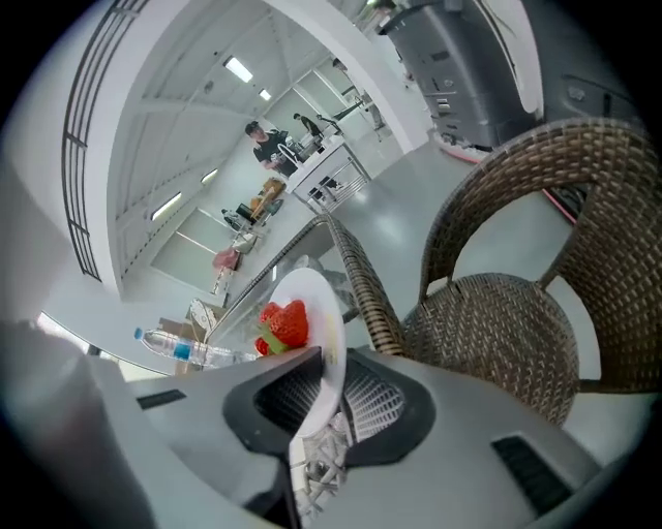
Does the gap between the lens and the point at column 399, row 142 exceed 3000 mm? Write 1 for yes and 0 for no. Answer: 0
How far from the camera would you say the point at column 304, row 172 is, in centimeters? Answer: ~119.2 cm.
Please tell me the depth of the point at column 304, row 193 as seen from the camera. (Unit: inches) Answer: ~52.7 in.
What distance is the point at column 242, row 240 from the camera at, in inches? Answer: ~162.6 in.
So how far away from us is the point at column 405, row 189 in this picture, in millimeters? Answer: ~960 mm.
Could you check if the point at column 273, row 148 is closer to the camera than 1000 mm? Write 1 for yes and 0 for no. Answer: 0
